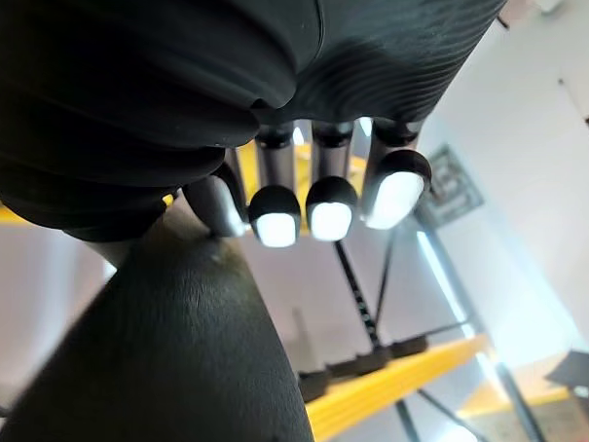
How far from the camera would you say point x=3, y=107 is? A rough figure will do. 5 cm.
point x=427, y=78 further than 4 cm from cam Yes.
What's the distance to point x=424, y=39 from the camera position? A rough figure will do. 7 cm.
